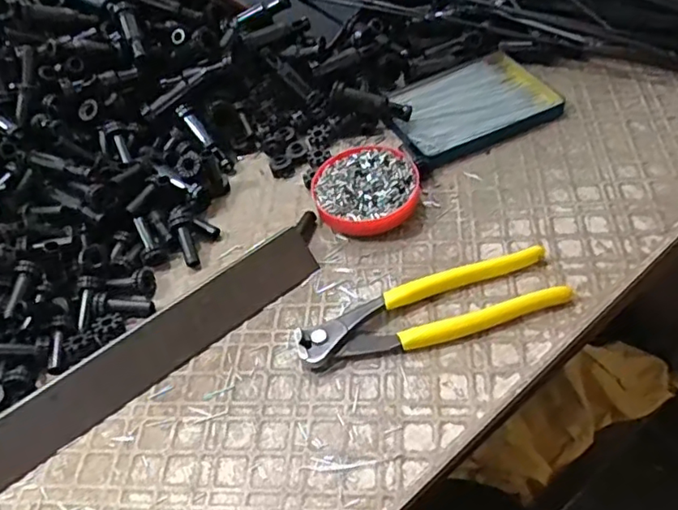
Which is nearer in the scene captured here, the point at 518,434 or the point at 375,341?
the point at 375,341

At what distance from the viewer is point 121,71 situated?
52.0 cm

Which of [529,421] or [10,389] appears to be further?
[529,421]

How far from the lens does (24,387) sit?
0.380 meters

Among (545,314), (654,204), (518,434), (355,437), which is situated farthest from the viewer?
(518,434)

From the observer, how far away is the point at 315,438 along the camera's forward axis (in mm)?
334

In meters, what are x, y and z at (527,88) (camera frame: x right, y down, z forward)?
(0.167, -0.146, 0.529)

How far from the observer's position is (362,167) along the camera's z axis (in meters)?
0.455

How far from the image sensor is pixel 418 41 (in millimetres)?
571

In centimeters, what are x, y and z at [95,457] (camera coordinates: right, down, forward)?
(-14.1, 11.7, 34.6)

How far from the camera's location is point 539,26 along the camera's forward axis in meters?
0.539

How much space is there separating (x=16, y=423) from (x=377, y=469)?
21.0cm

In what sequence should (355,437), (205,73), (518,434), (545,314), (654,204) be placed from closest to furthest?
(355,437), (545,314), (654,204), (205,73), (518,434)

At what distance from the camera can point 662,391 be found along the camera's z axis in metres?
0.982

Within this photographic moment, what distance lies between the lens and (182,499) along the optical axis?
1.058ft

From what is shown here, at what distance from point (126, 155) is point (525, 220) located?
31.3 cm

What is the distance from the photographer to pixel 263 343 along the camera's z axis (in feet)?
1.257

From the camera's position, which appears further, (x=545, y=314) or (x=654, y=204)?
(x=654, y=204)

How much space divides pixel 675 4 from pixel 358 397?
474 mm

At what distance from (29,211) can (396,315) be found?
28.5cm

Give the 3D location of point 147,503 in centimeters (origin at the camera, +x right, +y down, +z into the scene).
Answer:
(-10.4, 13.4, 32.4)

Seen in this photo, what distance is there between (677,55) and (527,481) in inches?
27.22

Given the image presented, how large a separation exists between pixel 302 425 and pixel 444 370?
0.291 feet
